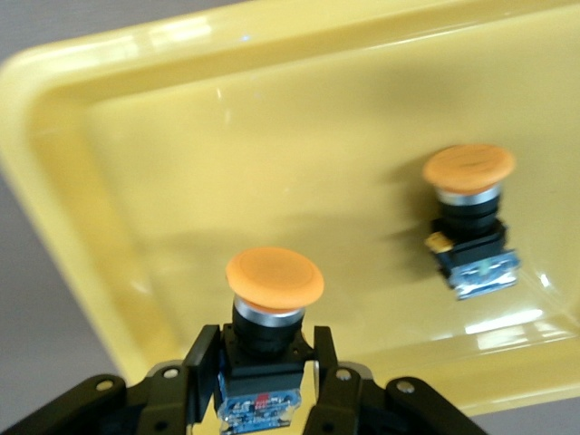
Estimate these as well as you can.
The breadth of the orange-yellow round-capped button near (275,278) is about 35 mm.
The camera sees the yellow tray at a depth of 178 mm.
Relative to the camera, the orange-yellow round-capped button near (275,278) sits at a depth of 128 mm.
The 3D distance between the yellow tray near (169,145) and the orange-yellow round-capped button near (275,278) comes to 96 mm.
